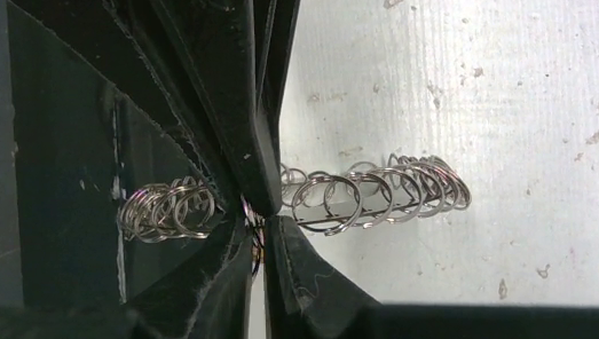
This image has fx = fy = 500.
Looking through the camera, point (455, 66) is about 28.7 cm away.
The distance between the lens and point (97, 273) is 30.7 cm.
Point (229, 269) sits 10.2 cm from the camera.
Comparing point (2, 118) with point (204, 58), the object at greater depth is point (2, 118).
